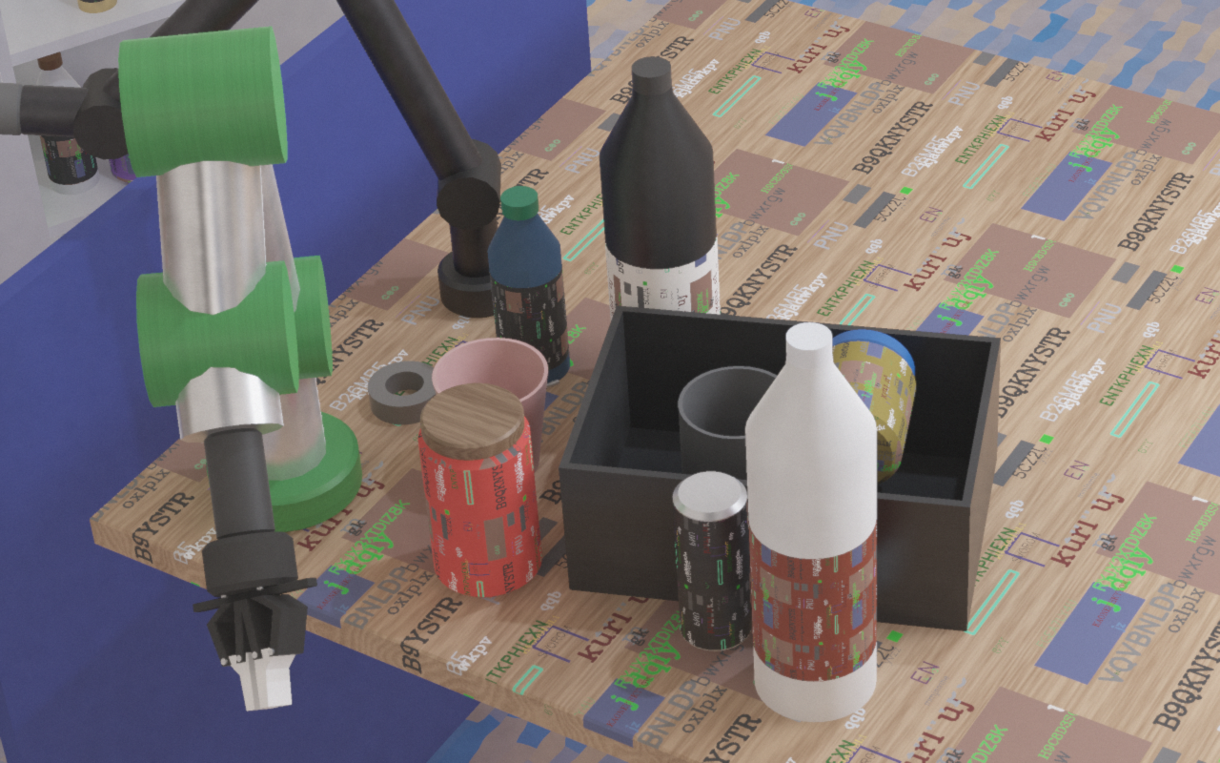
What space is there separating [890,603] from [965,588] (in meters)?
0.058

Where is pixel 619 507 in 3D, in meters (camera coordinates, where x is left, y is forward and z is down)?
(-0.007, 2.092, 0.093)

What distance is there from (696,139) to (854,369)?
0.714 feet

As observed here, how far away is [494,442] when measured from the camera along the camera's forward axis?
2.064 m

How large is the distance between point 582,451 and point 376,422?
0.263 metres

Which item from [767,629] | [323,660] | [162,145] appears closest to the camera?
[162,145]

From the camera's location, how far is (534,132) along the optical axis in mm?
2657

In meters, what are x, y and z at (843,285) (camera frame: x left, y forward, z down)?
(-0.200, 2.439, -0.082)

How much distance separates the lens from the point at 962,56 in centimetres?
271.7

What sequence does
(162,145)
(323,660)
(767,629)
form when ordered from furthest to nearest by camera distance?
(323,660), (767,629), (162,145)

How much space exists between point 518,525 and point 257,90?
42.2cm

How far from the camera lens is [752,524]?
1955mm

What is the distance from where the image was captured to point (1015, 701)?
2.034 metres

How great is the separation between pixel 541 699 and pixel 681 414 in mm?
247

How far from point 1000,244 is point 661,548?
0.531 metres

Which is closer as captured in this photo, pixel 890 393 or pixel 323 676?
pixel 890 393

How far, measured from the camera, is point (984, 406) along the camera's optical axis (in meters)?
2.108

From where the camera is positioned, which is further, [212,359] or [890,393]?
[890,393]

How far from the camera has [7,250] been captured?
3538 mm

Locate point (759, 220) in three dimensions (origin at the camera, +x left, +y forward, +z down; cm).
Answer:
(-13.2, 252.2, -14.2)

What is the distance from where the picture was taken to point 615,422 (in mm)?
2237

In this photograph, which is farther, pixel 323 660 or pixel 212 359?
pixel 323 660

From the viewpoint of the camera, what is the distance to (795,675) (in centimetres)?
200.5
